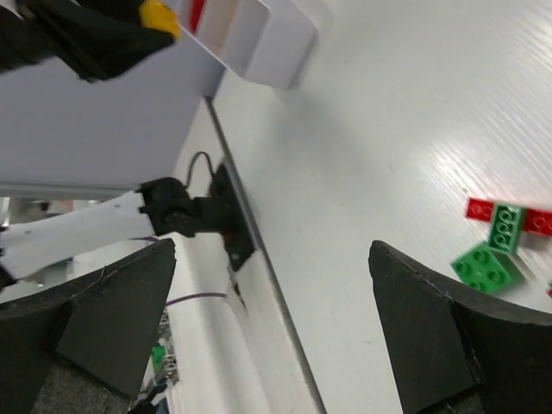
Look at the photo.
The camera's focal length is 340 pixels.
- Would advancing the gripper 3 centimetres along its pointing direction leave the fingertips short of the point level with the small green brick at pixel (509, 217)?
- yes
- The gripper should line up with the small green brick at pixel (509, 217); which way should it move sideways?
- right
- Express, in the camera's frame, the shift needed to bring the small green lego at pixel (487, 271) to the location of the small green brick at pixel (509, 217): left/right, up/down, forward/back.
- right by 0.7 centimetres, up by 3.8 centimetres and back by 1.3 centimetres
